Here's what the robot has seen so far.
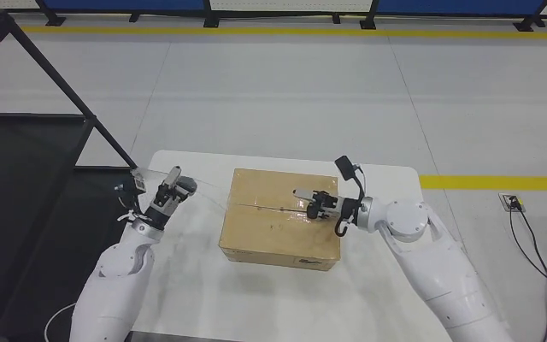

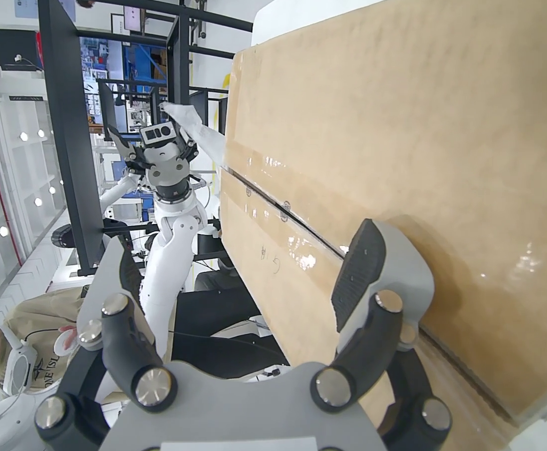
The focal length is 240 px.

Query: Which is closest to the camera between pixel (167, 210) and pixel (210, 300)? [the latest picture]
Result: Comparing pixel (167, 210) and pixel (210, 300), the smaller distance from the camera belongs to pixel (167, 210).
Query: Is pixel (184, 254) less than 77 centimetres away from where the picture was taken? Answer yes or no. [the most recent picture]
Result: Yes
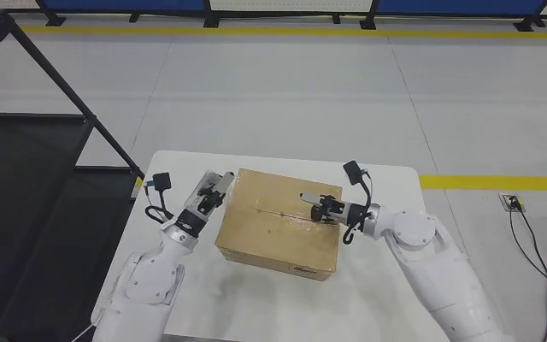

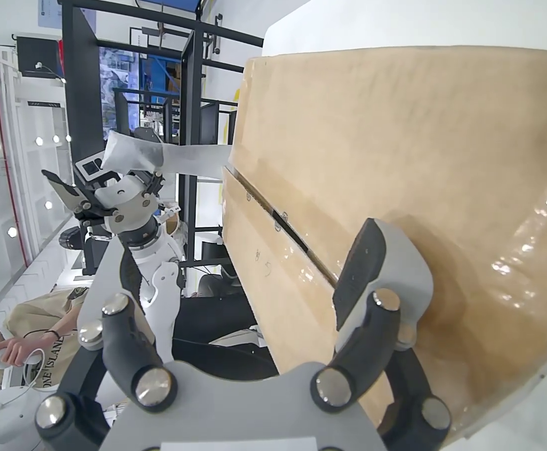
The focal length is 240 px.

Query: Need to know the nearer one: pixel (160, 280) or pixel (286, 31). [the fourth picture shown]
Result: For pixel (160, 280) versus pixel (286, 31), closer to the camera is pixel (160, 280).
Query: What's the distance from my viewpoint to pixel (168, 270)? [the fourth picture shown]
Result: The distance from the camera to pixel (168, 270) is 39.3 centimetres.
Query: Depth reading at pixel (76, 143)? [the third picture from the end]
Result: Relative to the camera, pixel (76, 143) sits at a depth of 65.5 centimetres.
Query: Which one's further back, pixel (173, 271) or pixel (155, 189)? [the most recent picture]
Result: From the camera's viewpoint, the farther of pixel (173, 271) and pixel (155, 189) is pixel (173, 271).
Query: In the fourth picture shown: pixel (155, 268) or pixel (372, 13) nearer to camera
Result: Of pixel (155, 268) and pixel (372, 13), the lower depth value goes to pixel (372, 13).
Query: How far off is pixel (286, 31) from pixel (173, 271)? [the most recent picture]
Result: Pixel (173, 271) and pixel (286, 31) sit about 53.0 centimetres from each other.
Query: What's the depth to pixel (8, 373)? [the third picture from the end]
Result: The depth of pixel (8, 373) is 63.4 centimetres.
